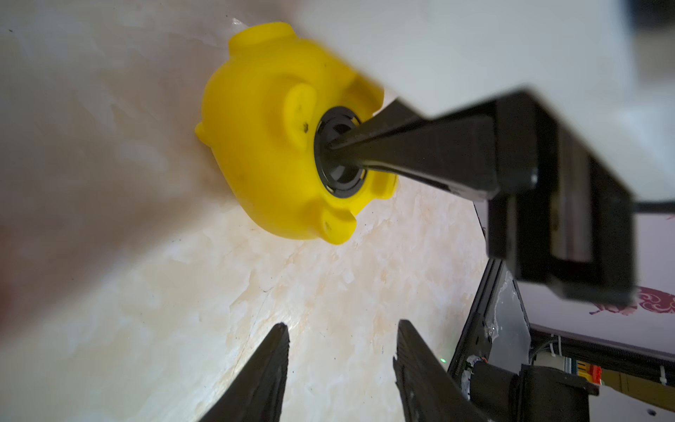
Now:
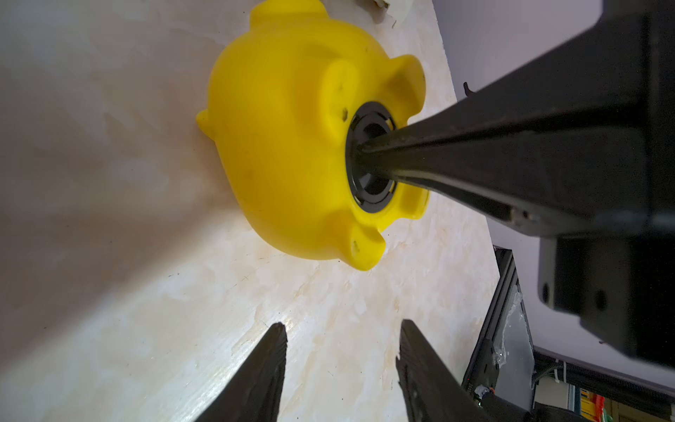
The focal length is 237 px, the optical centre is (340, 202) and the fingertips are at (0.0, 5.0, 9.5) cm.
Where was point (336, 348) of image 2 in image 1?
[326, 312]
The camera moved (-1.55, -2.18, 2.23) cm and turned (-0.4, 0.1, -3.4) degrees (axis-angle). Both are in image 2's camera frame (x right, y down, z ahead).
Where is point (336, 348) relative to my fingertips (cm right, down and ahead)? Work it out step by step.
Match in image 1: (326, 312)
Lens distortion: small
Without the rotation = (326, 312) rotated by (0.4, -0.1, 3.4) degrees = (319, 309)
Parallax in y = 309 − 348 = -39 px
Pixels from centre = 309 − 202 = 107 px
Depth = (focal length × move down − pixels from centre × move ahead) / parallax = (237 × (-2.18) − 107 × 2.23) / (-39) = (-516.66 − 238.61) / (-39) = -755.27 / (-39) = 19.4 cm
Right of the camera ≈ -0.4 cm
Down from the camera ≈ 11.3 cm
From the fingertips = (right, down, depth) − fingertips = (-0.4, 11.3, 19.4) − (0.0, 5.0, 9.5) = (-0.4, 6.3, 9.9) cm
Between the fingers? no
